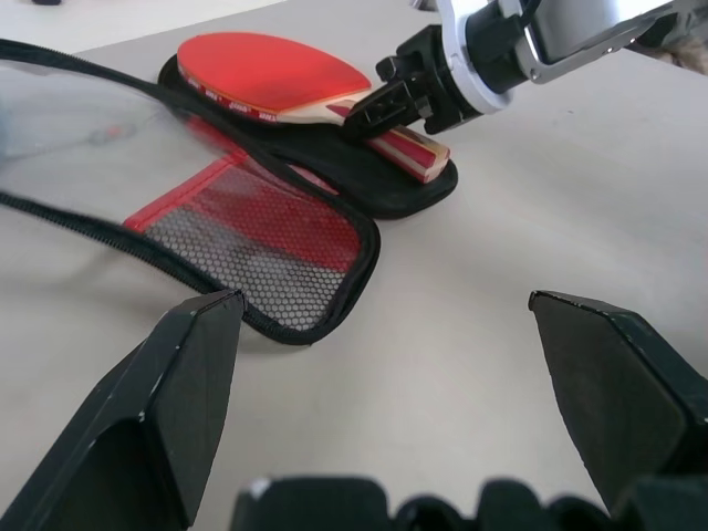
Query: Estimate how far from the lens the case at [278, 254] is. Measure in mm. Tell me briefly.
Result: That's 218 millimetres.
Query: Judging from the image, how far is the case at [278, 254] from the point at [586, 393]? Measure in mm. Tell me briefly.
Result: Looks like 163 millimetres.
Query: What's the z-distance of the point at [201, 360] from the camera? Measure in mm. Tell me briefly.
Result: It's roughly 74 millimetres from the lens.
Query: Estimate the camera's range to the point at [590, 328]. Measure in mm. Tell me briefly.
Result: 80 millimetres.
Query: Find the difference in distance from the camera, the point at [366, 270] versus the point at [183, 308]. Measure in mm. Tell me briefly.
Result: Looks like 147 millimetres.
